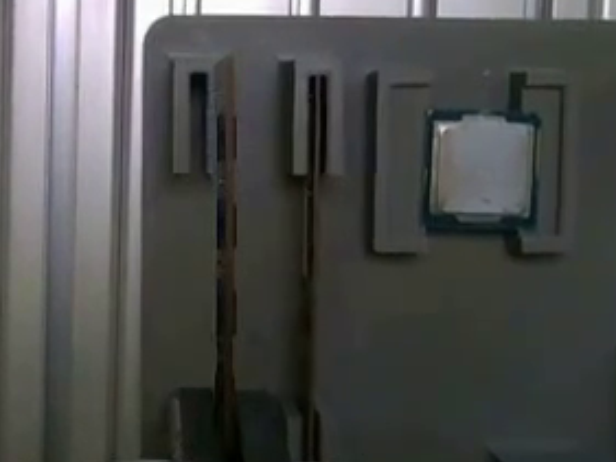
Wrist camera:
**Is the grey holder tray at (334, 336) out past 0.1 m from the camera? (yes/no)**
yes

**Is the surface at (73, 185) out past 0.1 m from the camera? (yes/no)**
yes

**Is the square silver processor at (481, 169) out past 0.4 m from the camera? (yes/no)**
no

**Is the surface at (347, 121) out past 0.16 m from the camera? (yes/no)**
yes

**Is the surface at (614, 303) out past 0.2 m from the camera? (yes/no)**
yes

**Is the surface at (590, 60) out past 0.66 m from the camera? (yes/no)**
no

